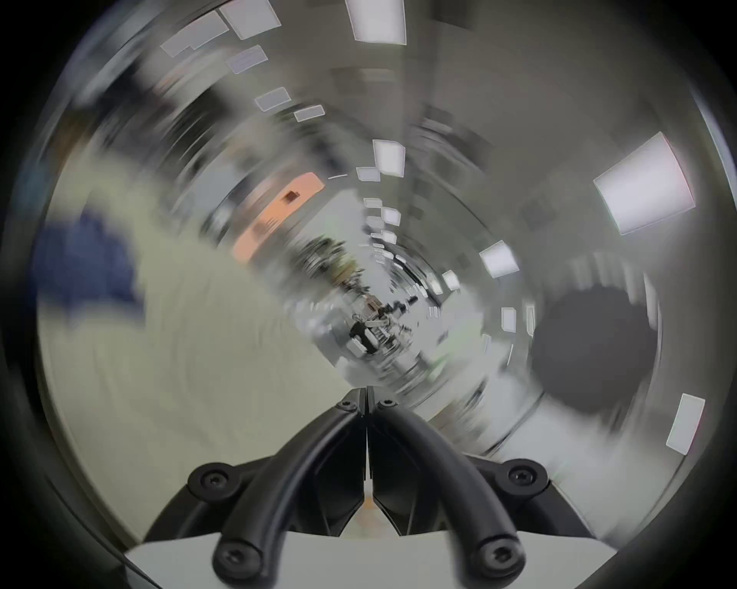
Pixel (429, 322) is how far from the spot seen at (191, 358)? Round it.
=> ~615cm.
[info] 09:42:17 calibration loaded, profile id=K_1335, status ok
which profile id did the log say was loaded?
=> K_1335
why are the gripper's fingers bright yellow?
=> they aren't, they're black
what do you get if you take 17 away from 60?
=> 60 minus 17 is 43.
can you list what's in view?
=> a black gripper, a pale tabletop, a blurry dark blue thing, an orange panel, a dark round shape and lots of ceiling lights.
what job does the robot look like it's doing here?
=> unclear, the view is motion-blurred
